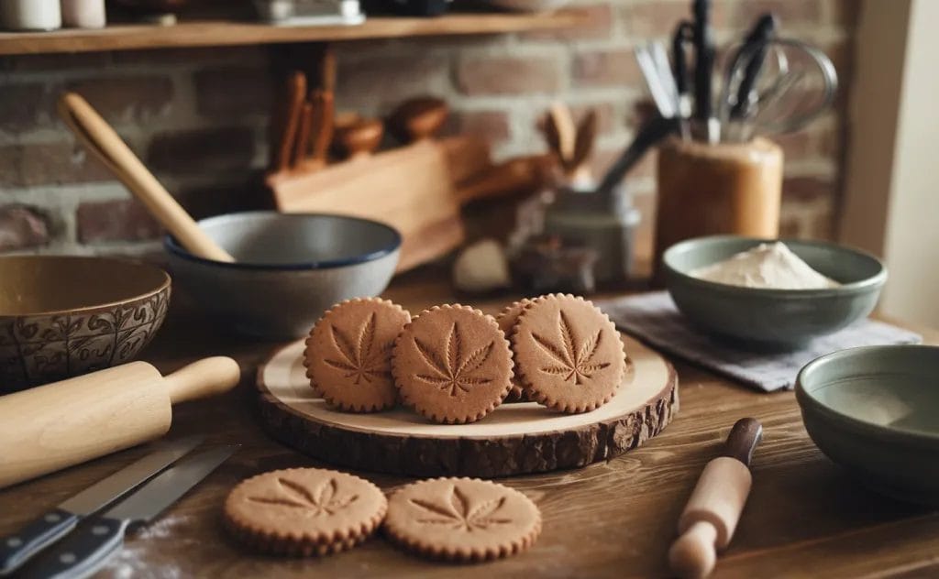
What is the maximum extent of the ceramic bowl @ (284,269)? Use cm.
Answer:
18
Compute the real length of the olive green bowl @ (772,305). Use cm.
Answer:
17
Give me the depth of the olive green bowl @ (772,305). Use cm.
Answer:
132
Could you tell me how far apart the olive green bowl @ (772,305) and the wooden spoon @ (135,176) really are? Use cm.
Answer:
52
I want to know how far the ceramic bowl @ (284,269) is from the gray linen napkin @ (734,359). Use cm.
Answer:
38
